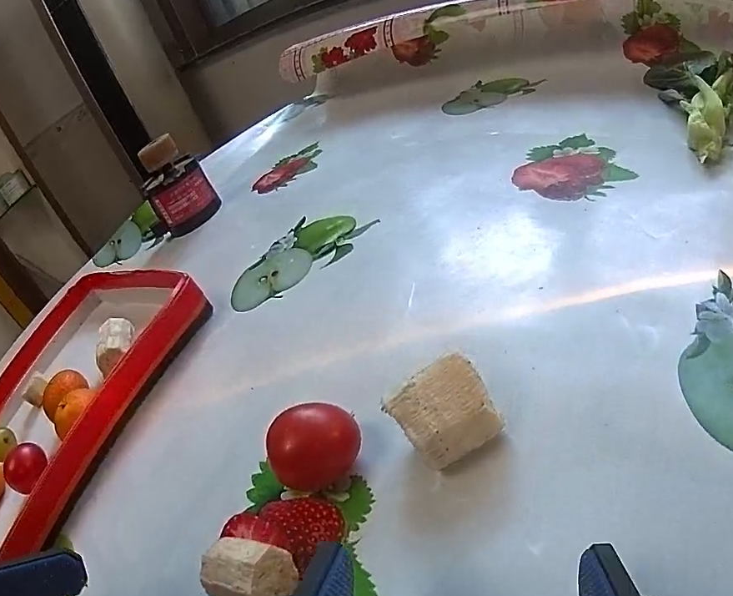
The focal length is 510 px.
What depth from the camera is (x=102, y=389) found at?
0.832 ft

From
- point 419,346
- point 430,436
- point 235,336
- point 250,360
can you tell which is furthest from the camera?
point 235,336

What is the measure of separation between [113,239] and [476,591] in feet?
1.633

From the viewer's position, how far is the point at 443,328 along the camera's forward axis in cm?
22.1

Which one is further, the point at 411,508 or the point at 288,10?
the point at 288,10

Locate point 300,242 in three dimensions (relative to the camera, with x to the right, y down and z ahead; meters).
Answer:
(-0.044, -0.038, 0.342)

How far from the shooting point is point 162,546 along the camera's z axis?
0.192m

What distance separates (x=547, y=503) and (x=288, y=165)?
418 millimetres

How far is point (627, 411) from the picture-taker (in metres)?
0.154

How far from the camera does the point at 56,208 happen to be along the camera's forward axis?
1832 millimetres

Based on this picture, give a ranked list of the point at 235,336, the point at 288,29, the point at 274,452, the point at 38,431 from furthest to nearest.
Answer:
the point at 288,29
the point at 38,431
the point at 235,336
the point at 274,452

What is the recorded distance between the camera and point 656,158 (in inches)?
10.74

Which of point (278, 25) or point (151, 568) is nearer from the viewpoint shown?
point (151, 568)

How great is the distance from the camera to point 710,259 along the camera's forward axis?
0.193 metres

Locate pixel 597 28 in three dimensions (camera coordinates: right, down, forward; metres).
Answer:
(0.209, -0.287, 0.432)

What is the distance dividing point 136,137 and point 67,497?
1913 millimetres

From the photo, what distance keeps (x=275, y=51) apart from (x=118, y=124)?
2.150 feet

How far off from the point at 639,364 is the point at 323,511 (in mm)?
128

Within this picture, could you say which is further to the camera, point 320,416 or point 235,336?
point 235,336

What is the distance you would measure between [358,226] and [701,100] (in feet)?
0.805

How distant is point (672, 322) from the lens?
0.175 meters

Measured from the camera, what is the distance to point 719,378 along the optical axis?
0.149 m

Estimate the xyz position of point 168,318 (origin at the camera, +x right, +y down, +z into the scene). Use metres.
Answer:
(-0.117, 0.007, 0.288)
